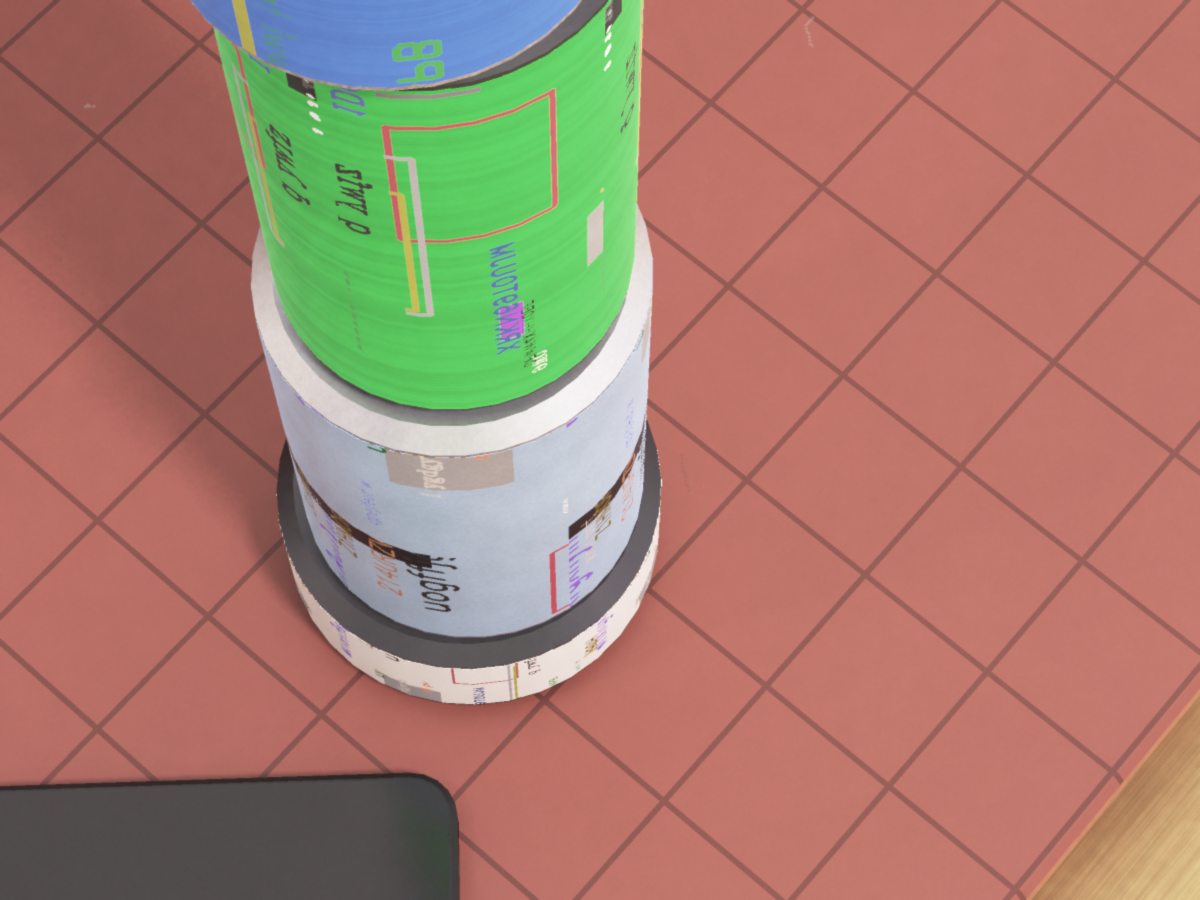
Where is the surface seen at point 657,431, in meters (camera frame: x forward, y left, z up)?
(0.654, -0.014, 0.004)

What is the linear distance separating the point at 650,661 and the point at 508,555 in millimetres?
92

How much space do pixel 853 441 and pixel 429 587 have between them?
0.132m

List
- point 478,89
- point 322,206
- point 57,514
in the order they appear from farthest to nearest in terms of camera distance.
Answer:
point 57,514
point 322,206
point 478,89

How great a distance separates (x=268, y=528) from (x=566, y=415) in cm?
16.1

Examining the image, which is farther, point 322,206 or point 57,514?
point 57,514

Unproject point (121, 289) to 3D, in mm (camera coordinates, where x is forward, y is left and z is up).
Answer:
(668, 115, 38)

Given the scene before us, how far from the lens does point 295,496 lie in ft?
2.002

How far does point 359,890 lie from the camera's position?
604 mm

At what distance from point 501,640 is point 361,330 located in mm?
143

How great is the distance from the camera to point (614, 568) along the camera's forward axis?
1.982 ft

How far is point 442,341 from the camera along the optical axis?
46.7cm

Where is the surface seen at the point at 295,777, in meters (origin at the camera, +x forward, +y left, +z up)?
(0.615, 0.067, -0.072)

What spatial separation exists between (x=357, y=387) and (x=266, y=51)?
126 millimetres

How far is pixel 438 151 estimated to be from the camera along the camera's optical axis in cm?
40.6

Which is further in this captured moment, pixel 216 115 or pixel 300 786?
pixel 216 115

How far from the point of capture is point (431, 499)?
0.520 meters

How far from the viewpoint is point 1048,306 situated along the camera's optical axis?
2.189 feet

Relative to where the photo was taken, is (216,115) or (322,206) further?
(216,115)

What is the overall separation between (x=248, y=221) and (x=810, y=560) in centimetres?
16.0

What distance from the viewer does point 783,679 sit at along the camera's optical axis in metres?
0.631

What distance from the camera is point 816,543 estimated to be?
644 millimetres

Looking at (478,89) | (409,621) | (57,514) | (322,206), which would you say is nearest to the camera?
(478,89)
